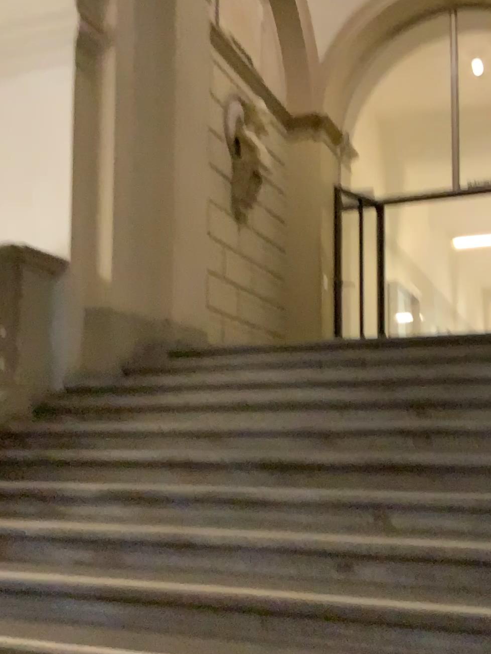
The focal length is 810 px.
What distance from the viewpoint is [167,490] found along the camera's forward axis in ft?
11.6

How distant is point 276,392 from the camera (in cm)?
440

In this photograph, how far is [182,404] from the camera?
14.9ft

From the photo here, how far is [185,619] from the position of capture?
2610mm

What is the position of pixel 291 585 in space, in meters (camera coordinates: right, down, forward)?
(0.16, 0.87, 2.68)

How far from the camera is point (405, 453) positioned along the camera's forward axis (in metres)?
3.48

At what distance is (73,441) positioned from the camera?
423cm

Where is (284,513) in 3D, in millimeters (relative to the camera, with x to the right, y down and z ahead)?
(155, 750, 3207)

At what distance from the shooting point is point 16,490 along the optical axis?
3670mm

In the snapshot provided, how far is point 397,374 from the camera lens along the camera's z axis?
432 centimetres

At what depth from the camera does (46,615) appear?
8.92 feet

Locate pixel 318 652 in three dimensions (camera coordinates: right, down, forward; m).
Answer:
(0.21, 0.96, 2.31)
